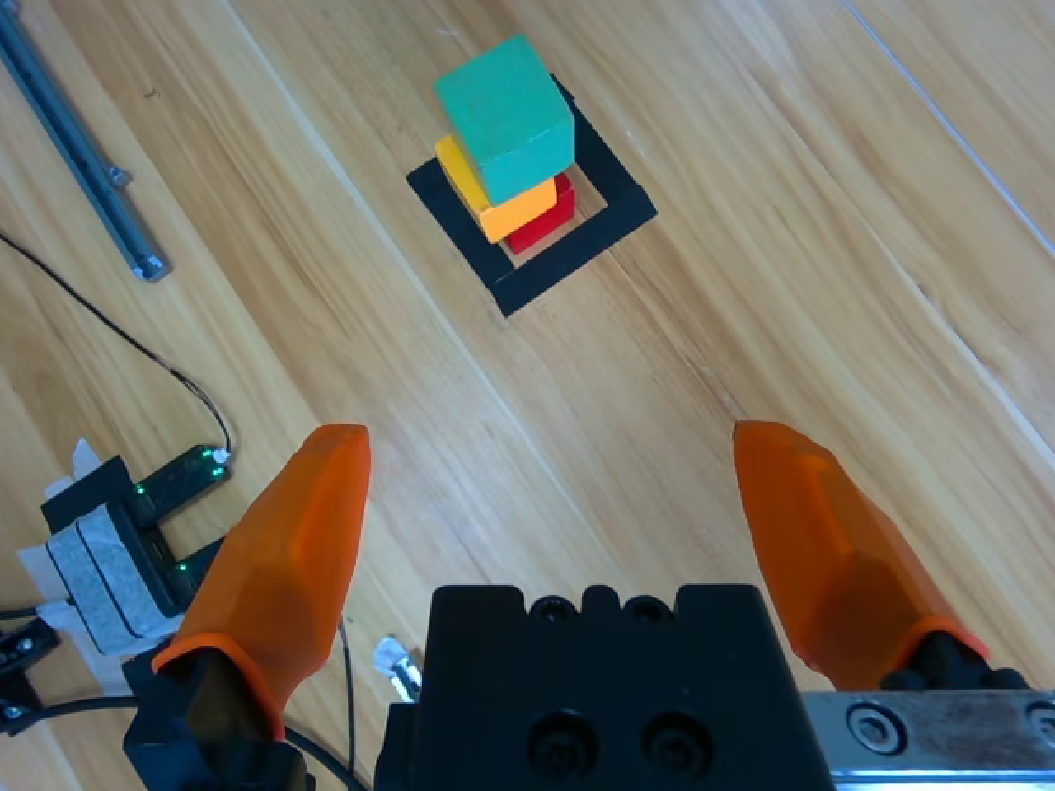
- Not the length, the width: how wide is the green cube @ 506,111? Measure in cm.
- 4.1cm.
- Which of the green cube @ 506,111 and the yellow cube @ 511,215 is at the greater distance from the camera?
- The yellow cube.
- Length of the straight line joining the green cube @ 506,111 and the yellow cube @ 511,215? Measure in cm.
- 6.1cm.
